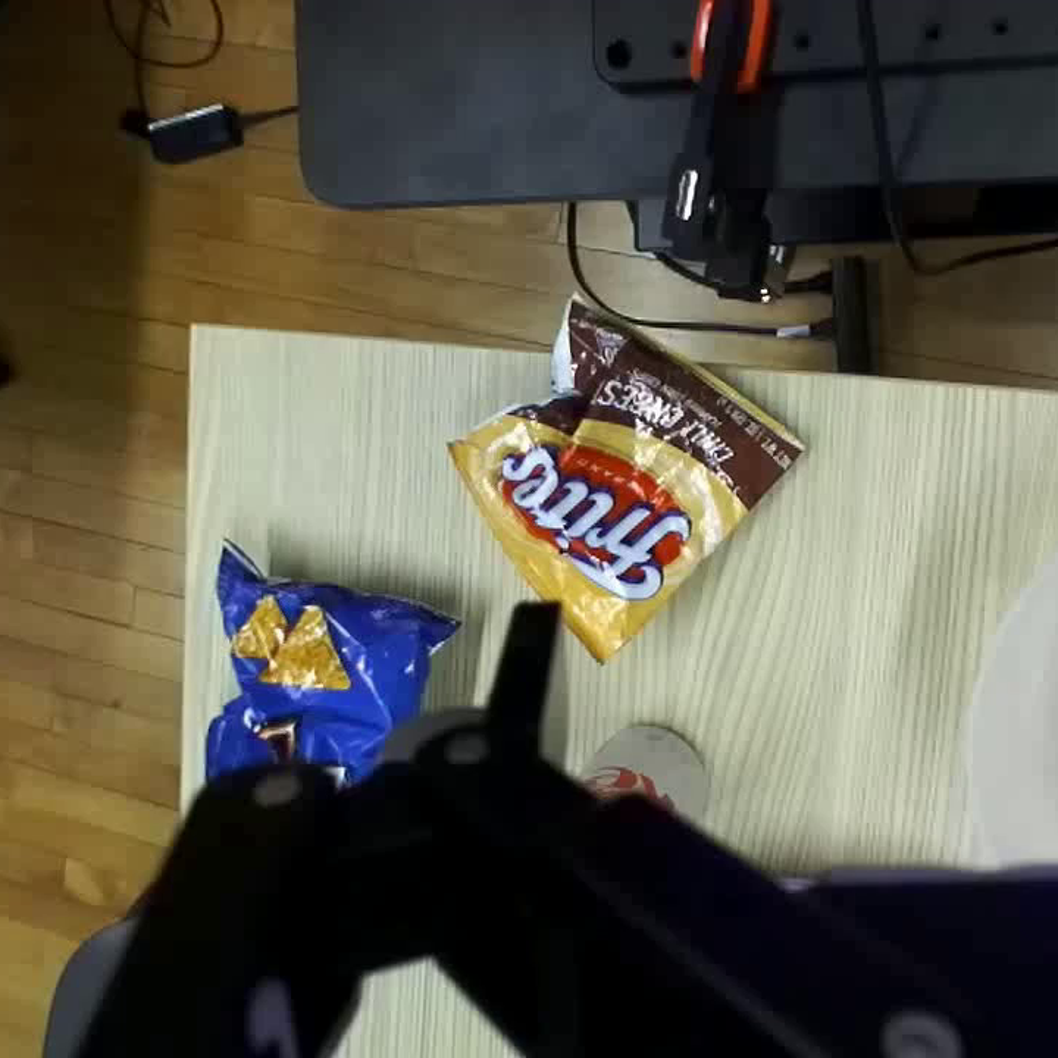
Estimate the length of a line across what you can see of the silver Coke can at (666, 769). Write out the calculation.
Real span ≈ 5.6 cm
Endpoints: (597, 751), (709, 781)
Span in pixels = √((709 - 597)² + (781 - 751)²) = 116 px
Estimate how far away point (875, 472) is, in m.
0.475
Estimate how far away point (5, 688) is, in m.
1.508
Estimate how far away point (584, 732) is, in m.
0.523
